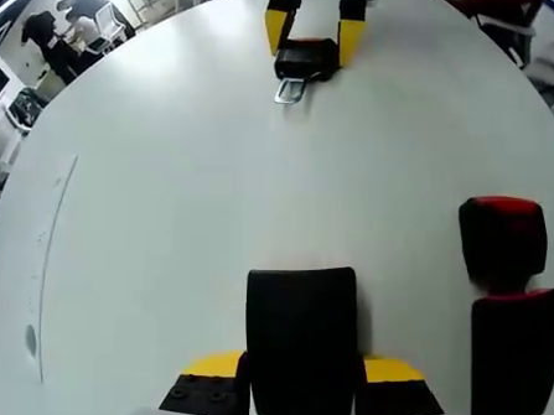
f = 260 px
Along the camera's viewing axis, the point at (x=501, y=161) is 14 centimeters out.
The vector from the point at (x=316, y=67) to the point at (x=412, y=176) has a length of 12 centimeters.
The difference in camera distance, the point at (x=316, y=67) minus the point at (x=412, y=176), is 4 centimeters.
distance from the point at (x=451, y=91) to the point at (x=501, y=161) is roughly 8 centimeters
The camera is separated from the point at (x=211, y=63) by 27 centimeters.
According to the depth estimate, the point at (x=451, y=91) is 18 centimeters from the camera.
